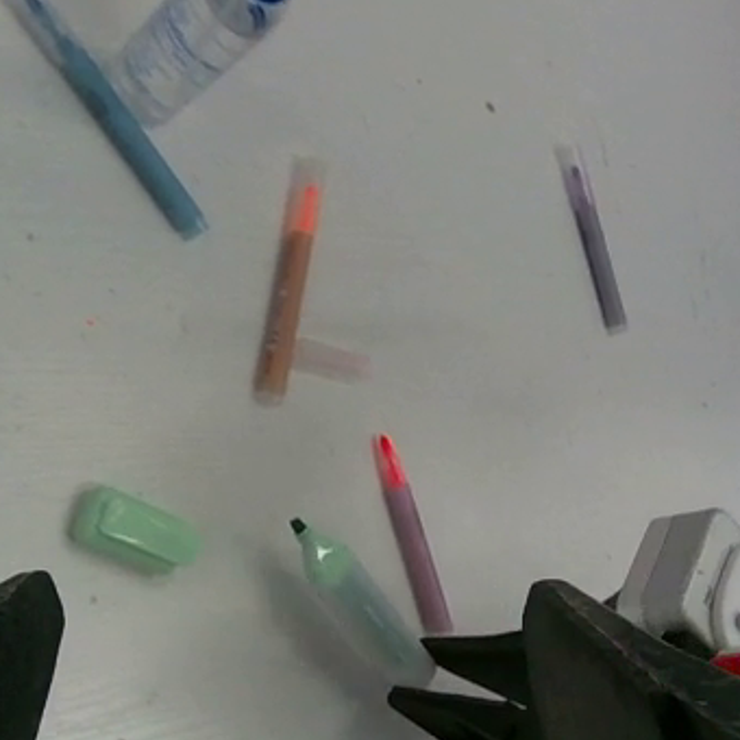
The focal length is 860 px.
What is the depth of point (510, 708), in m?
0.33
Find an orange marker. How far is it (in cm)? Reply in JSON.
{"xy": [303, 203], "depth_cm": 39.1}
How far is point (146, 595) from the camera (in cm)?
33.6
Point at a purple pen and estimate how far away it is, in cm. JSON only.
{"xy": [434, 612], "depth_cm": 42.1}
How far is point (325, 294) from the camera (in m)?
0.40
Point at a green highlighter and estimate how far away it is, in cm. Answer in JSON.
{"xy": [114, 525], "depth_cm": 31.3}
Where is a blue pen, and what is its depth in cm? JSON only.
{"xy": [38, 18], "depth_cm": 32.1}
